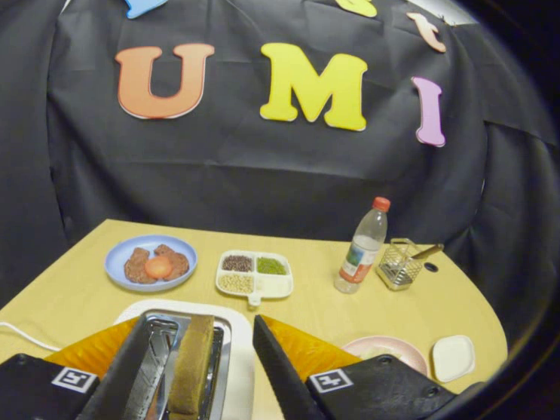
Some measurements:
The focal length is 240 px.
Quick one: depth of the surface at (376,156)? The depth is 31 in.
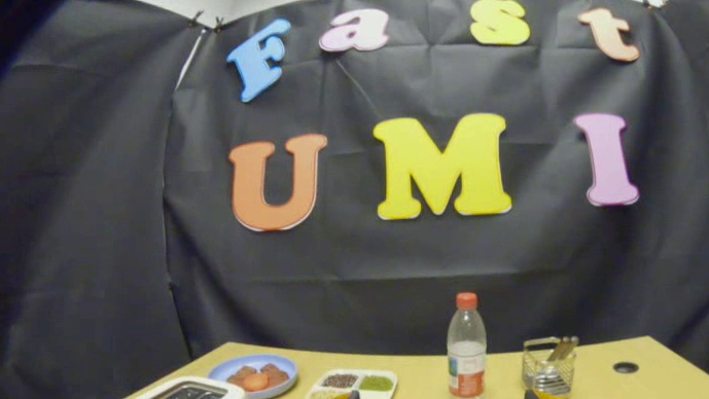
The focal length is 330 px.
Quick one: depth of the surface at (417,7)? The depth is 38 in.
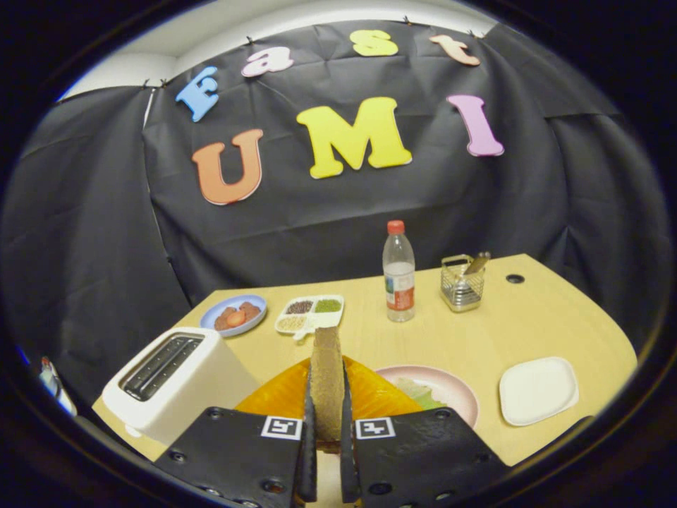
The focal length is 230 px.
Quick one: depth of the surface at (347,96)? The depth is 25 in.
